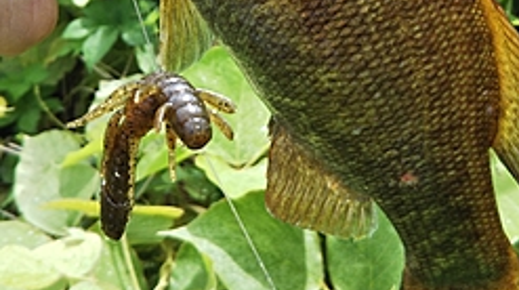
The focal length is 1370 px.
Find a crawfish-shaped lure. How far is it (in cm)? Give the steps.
Pixel: (137, 122)
Edges: (101, 225), (190, 85)
Size in the image = √((190 - 101)² + (225 - 85)²) = 166 px
Real size ≈ 5.0 cm
Distance from the camera = focal length × real size / size in the image = 1370 × 5.0 / 166 = 41.3 cm
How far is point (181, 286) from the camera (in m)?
0.599
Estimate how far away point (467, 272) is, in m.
0.472
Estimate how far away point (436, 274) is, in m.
0.474
